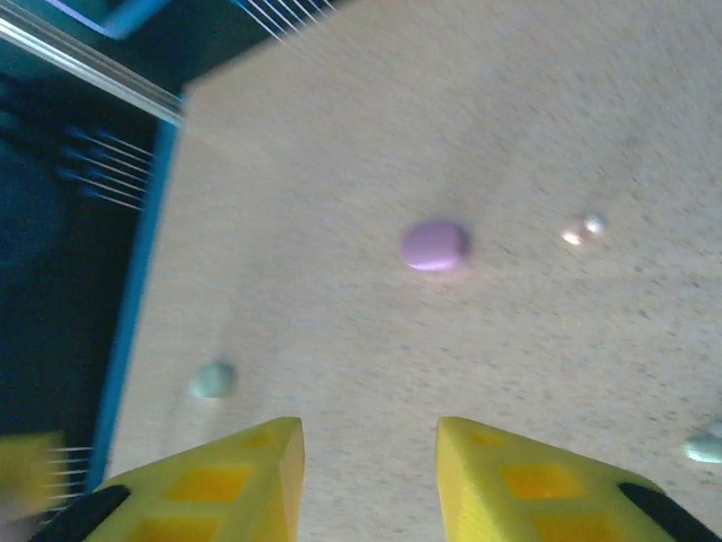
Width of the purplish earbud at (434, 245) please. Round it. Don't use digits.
Six centimetres
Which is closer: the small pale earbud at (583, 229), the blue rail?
The small pale earbud
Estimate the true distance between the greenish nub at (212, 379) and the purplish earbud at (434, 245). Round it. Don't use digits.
Thirty-two centimetres
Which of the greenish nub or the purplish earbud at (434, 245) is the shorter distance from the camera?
The purplish earbud
